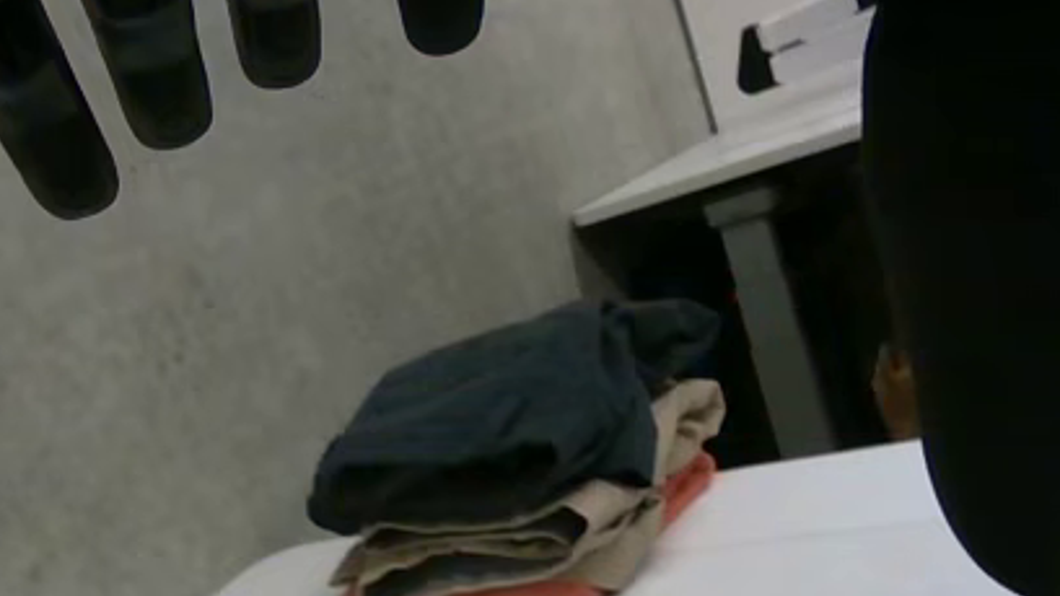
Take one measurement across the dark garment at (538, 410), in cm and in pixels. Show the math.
Real size ~ 23.5 cm
Endpoints: (321, 459), (667, 382)
Apparent size = sqrt((667 - 321)**2 + (459 - 382)**2) = 354 px
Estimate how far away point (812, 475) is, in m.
0.698
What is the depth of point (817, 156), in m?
1.556
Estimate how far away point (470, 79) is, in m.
1.543
